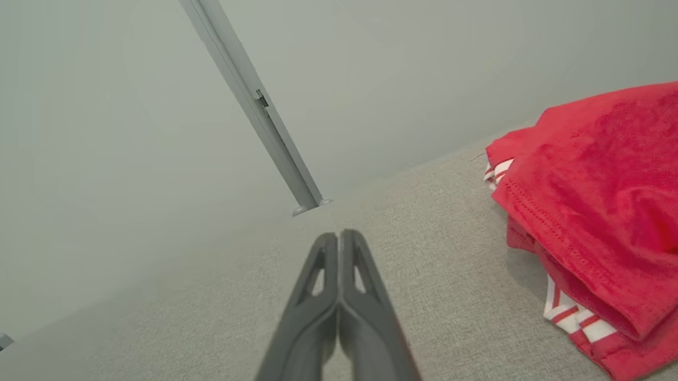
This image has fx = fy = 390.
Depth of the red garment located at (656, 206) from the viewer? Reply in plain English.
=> From where the picture was taken, the red garment located at (656, 206) is about 225 mm away.
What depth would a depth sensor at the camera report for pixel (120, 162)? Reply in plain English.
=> The distance between the lens and pixel (120, 162) is 841 mm.
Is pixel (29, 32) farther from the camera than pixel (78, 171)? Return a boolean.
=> false
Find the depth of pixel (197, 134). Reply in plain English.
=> In this image, the depth of pixel (197, 134) is roughly 813 mm.
